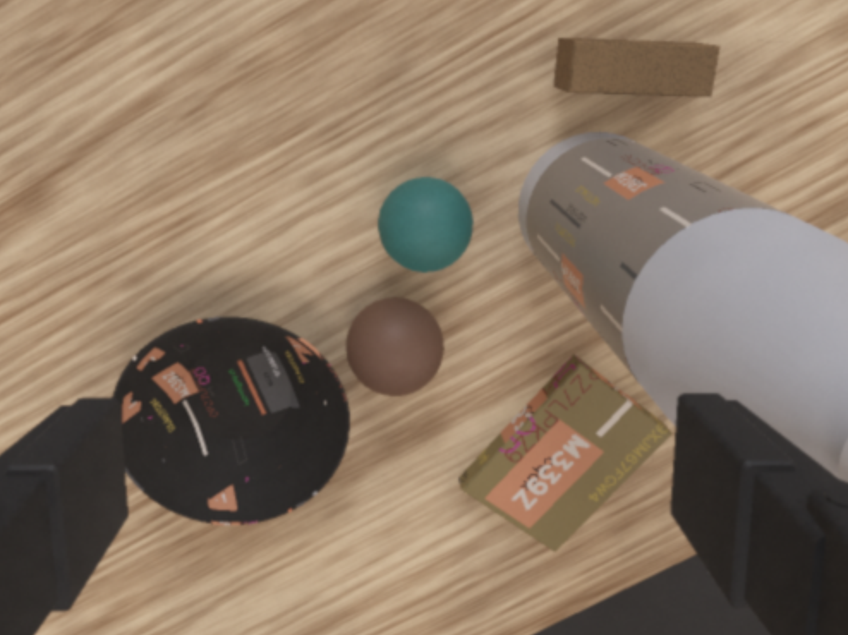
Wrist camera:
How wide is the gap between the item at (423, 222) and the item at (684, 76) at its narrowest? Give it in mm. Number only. 58
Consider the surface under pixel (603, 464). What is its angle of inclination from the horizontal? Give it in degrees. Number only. 0
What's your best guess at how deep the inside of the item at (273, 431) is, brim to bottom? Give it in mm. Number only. 28
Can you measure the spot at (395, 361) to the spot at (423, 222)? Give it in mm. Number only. 59
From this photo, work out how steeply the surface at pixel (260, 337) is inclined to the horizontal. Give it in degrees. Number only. 46
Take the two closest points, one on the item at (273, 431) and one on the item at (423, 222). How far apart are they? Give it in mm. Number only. 49
